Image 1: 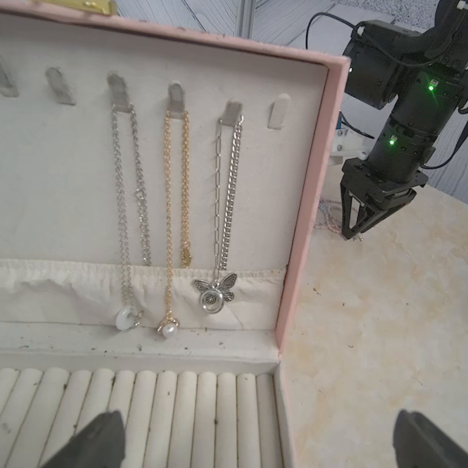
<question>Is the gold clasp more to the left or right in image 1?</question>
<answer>Left.</answer>
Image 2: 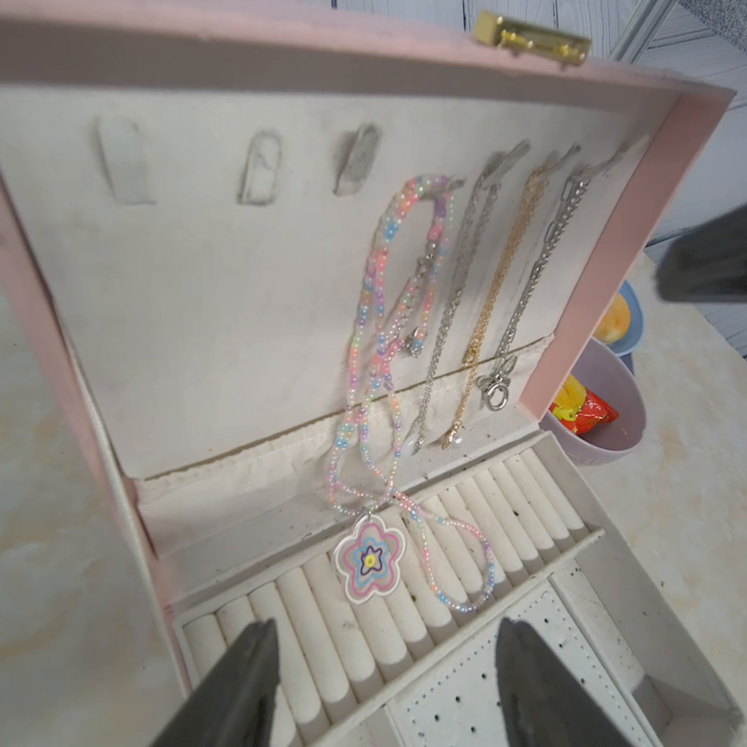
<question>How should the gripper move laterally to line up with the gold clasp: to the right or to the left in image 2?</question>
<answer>Right.</answer>
